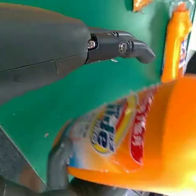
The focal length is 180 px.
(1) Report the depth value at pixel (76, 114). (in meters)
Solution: 0.362
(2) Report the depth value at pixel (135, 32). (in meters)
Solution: 0.403
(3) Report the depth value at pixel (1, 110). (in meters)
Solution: 0.247
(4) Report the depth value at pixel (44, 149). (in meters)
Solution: 0.335
